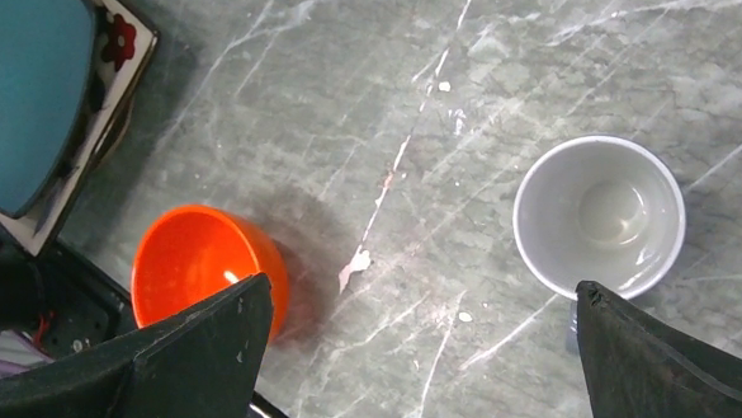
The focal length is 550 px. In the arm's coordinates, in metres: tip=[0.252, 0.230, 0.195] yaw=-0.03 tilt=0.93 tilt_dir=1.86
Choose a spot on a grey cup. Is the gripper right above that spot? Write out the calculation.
Grey cup: at (599, 216)
Where the gripper would land: (516, 263)
Error right in the picture ≈ 0.024 m
Error up in the picture ≈ 0.021 m
Picture right, in the arm's axes = (cos(yaw), sin(yaw)) = (cos(-0.03), sin(-0.03)) = (1.000, -0.030)
Picture up, in the arm's axes = (-sin(yaw), cos(yaw)) = (0.030, 1.000)
Move = error right * picture right + error up * picture up = 0.024 * (1.000, -0.030) + 0.021 * (0.030, 1.000) = (0.025, 0.020) m
Goal = tip + move = (0.252, 0.230) + (0.025, 0.020) = (0.277, 0.250) m
Length of the move = sqrt(0.025^2 + 0.020^2) = 0.032 m
Lined up (within 0.02 m)? 0.032 >= 0.02, so no
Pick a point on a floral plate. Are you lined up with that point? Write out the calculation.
Floral plate: at (127, 42)
Where the gripper would land: (516, 263)
Error right in the picture ≈ -0.302 m
Error up in the picture ≈ 0.146 m
Picture right, in the arm's axes = (cos(yaw), sin(yaw)) = (cos(-0.03), sin(-0.03)) = (1.000, -0.030)
Picture up, in the arm's axes = (-sin(yaw), cos(yaw)) = (0.030, 1.000)
Move = error right * picture right + error up * picture up = -0.302 * (1.000, -0.030) + 0.146 * (0.030, 1.000) = (-0.298, 0.155) m
Goal = tip + move = (0.252, 0.230) + (-0.298, 0.155) = (-0.046, 0.385) m
Length of the move = sqrt((-0.298)^2 + 0.155^2) = 0.336 m
Lined up (within 0.02 m)? 0.336 >= 0.02, so no
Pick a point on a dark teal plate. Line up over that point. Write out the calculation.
Dark teal plate: at (0, 70)
Where the gripper would land: (516, 263)
Error right in the picture ≈ -0.413 m
Error up in the picture ≈ 0.133 m
Picture right, in the arm's axes = (cos(yaw), sin(yaw)) = (cos(-0.03), sin(-0.03)) = (1.000, -0.030)
Picture up, in the arm's axes = (-sin(yaw), cos(yaw)) = (0.030, 1.000)
Move = error right * picture right + error up * picture up = -0.413 * (1.000, -0.030) + 0.133 * (0.030, 1.000) = (-0.409, 0.145) m
Goal = tip + move = (0.252, 0.230) + (-0.409, 0.145) = (-0.157, 0.375) m
Length of the move = sqrt((-0.409)^2 + 0.145^2) = 0.434 m
Already lined up (within 0.02 m)? 0.434 >= 0.02, so no
